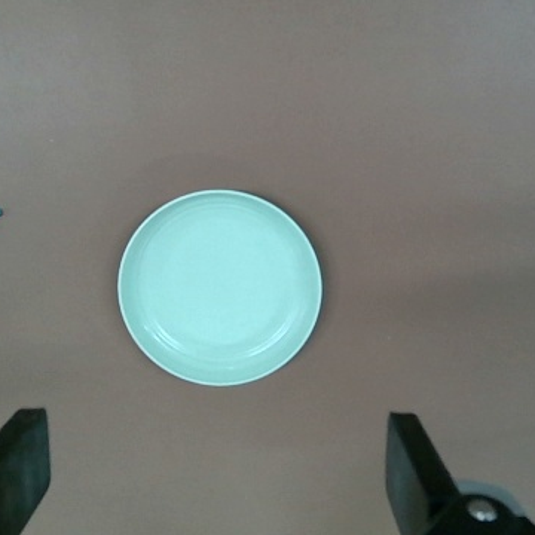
Depth-wise, along the approach, the round pale mint-green plate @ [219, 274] lies in front of the fingers by 413 millimeters.
To center on the round pale mint-green plate, the arm must translate left.
